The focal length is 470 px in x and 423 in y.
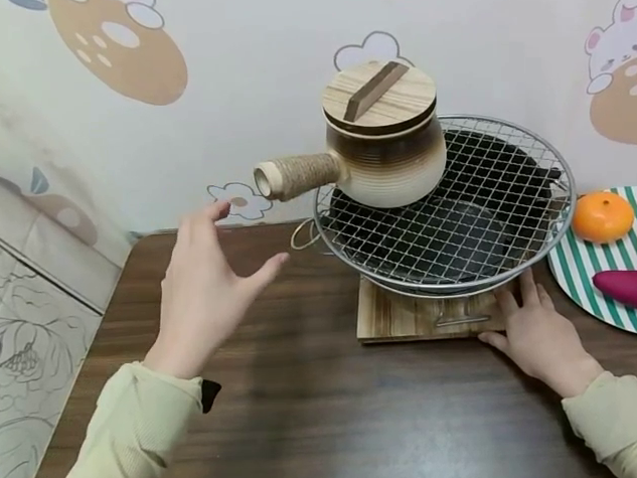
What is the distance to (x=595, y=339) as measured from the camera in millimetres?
472

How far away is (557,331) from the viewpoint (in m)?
0.423

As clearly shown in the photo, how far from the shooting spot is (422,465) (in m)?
0.456

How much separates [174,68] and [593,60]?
0.437 meters

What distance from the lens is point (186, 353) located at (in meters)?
0.371

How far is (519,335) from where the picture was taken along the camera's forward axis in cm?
44.5

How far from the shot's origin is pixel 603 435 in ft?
1.092

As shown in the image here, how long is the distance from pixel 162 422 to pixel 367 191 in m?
0.261

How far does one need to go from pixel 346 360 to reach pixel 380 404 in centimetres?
7.4

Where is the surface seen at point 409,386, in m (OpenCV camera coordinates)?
(0.101, 0.186, 0.514)

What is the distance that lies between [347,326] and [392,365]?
0.081 m

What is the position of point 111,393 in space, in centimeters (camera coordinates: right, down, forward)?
(-14.0, 11.9, 35.3)

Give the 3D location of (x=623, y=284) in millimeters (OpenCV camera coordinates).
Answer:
(332, 55, 460)

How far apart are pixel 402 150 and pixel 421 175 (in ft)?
0.109

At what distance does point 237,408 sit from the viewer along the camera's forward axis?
0.550 meters

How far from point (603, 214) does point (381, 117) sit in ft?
1.102

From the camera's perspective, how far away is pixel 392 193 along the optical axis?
0.438m

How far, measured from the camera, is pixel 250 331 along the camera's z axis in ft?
2.000
